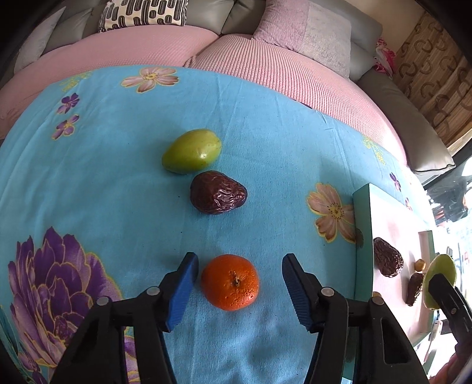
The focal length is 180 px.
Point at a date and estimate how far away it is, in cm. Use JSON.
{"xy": [217, 192], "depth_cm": 12.9}
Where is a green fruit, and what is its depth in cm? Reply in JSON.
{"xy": [191, 151], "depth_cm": 13.6}
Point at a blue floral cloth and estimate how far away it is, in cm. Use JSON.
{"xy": [124, 154], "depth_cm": 14.2}
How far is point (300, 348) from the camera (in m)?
0.12
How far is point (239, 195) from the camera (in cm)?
14.1
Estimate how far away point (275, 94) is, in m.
0.25
